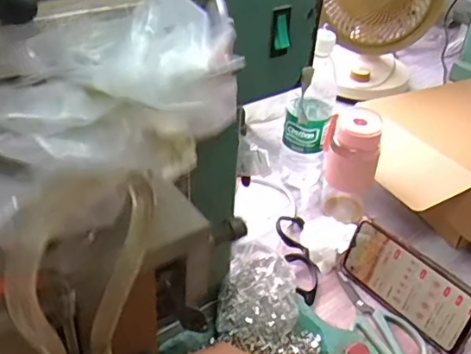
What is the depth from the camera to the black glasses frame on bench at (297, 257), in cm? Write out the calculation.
Edge pixels: (285, 215), (312, 305)
True size across the view ≈ 11.7 cm
Size in the image = √((312 − 285)² + (305 − 215)²) = 94 px
Focal length ≈ 530 px
Depth = focal length × true size ÷ size in the image = 530 × 11.7 ÷ 94 = 66.0 cm
